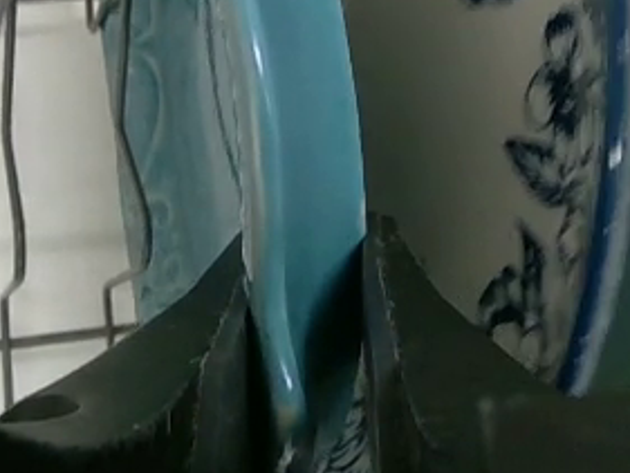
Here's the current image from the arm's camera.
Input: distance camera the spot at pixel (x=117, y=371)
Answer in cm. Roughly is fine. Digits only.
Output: 9
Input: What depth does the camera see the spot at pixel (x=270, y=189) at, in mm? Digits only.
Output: 114
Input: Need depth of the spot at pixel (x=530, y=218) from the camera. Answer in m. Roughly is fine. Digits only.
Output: 0.12
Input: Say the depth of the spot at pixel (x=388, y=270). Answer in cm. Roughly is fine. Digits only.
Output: 11
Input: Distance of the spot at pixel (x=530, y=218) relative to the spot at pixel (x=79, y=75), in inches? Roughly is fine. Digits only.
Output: 9
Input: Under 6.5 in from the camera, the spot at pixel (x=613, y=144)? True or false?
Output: True
